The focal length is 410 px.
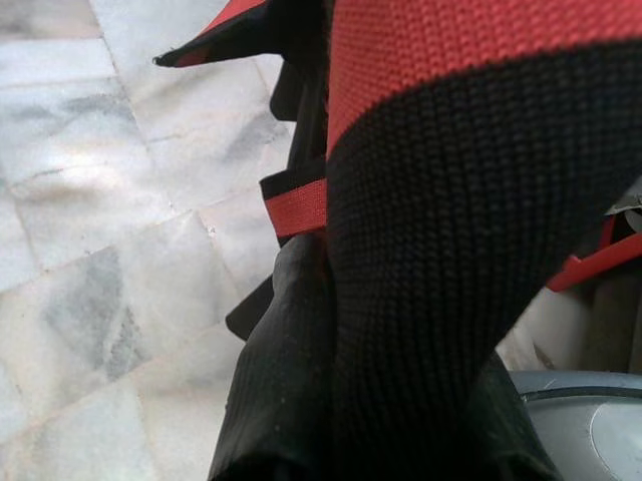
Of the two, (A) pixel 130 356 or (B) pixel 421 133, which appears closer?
(B) pixel 421 133

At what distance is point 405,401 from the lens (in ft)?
0.21

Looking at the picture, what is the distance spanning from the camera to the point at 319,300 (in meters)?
0.07

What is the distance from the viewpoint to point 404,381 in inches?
2.47

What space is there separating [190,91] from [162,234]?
0.35 m

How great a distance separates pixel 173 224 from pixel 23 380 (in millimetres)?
372

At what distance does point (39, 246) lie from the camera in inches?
30.76

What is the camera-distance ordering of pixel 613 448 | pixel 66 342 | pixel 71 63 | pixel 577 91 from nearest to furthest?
pixel 577 91, pixel 613 448, pixel 66 342, pixel 71 63

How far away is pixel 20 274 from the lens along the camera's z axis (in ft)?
2.49

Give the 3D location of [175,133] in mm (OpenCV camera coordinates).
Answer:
(-331, -234, 904)

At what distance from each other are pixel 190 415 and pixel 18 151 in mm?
633

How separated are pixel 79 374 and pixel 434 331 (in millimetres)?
838

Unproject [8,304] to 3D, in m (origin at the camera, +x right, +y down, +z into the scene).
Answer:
(-0.575, 0.118, 0.740)

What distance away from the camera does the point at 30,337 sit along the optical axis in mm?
730

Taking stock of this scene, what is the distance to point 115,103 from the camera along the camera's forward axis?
0.90 m

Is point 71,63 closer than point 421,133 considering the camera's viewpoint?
No

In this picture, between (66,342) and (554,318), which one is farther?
(554,318)

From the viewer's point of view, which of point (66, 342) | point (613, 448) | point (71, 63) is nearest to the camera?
point (613, 448)

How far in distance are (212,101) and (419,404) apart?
0.98 meters

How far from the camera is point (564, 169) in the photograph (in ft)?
0.16

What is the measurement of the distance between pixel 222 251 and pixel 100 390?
331 millimetres

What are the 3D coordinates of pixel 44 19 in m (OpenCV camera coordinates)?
(-0.637, -0.501, 0.929)

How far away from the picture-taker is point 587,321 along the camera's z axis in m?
0.98
